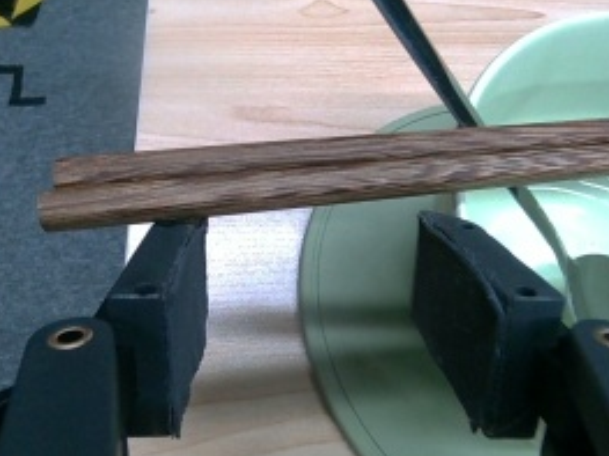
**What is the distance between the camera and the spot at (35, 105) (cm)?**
The spot at (35, 105) sits about 109.6 cm away.

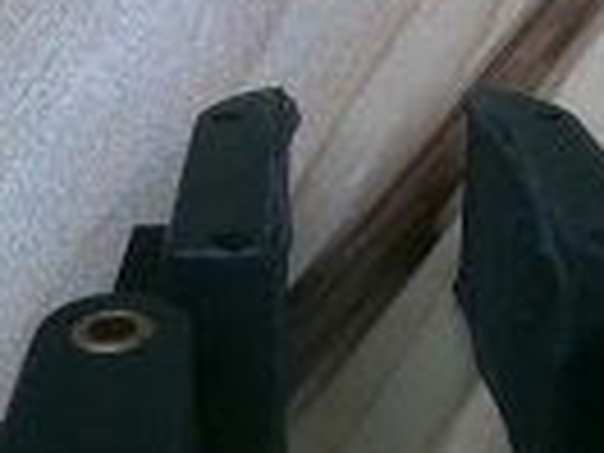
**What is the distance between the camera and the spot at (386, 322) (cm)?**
The spot at (386, 322) sits about 10.3 cm away.

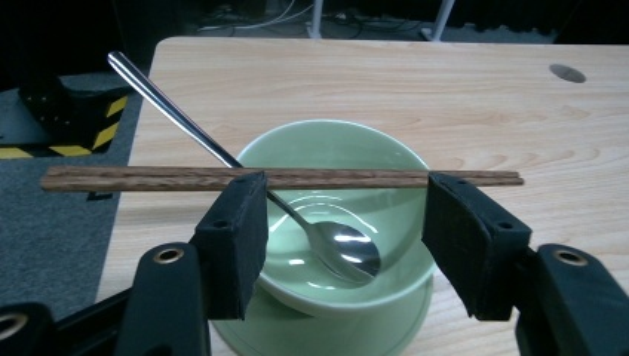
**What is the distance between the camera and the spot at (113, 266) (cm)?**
The spot at (113, 266) sits about 24.0 cm away.

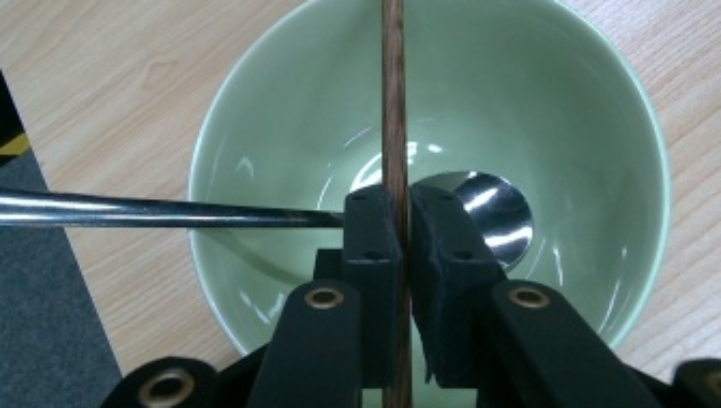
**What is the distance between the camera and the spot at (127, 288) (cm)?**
The spot at (127, 288) sits about 24.2 cm away.

